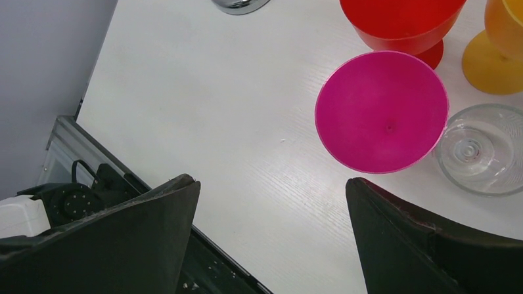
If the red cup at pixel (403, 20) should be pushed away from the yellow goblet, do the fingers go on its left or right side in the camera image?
right

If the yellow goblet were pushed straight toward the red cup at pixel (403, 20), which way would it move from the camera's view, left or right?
left

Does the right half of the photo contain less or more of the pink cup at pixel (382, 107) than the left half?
more

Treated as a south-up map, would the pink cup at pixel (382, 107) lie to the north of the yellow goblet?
yes

